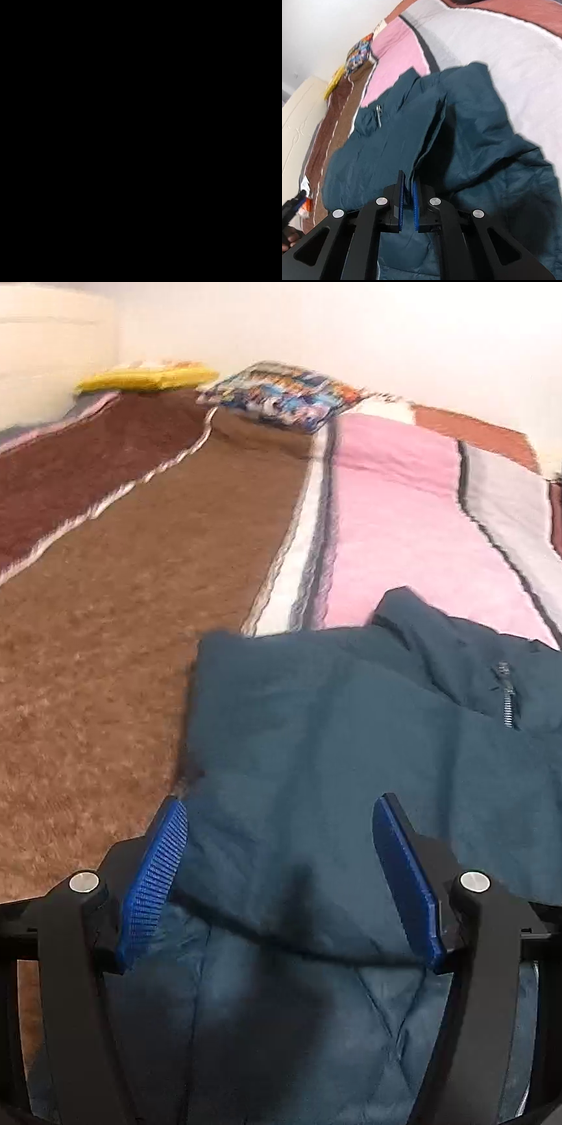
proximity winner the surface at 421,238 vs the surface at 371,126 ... the surface at 421,238
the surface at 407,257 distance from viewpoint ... 14.1 cm
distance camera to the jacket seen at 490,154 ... 13.0 cm
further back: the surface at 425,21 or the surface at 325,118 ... the surface at 325,118
